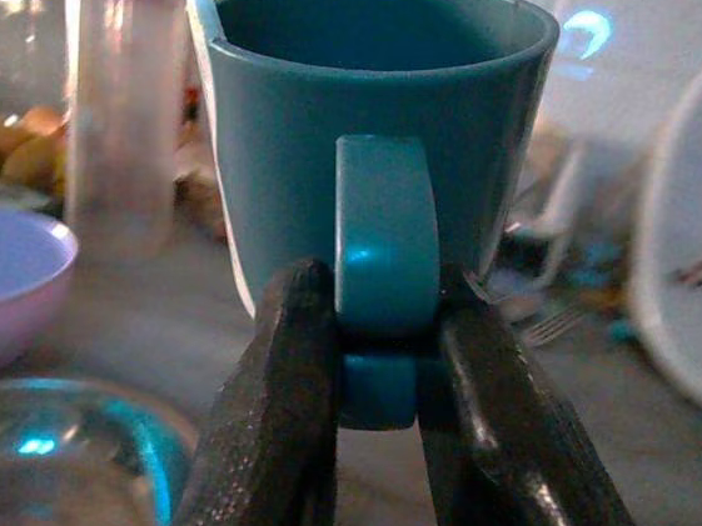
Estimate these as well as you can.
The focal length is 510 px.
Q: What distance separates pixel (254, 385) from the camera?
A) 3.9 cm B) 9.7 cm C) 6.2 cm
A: C) 6.2 cm
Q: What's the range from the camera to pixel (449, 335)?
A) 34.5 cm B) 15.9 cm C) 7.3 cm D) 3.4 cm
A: C) 7.3 cm
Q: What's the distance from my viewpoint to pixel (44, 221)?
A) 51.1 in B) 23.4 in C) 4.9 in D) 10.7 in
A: D) 10.7 in
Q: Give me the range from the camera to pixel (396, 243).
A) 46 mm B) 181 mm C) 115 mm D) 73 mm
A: D) 73 mm
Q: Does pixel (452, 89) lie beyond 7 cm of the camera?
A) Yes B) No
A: A) Yes
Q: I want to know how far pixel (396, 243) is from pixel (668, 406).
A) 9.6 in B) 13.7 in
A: B) 13.7 in
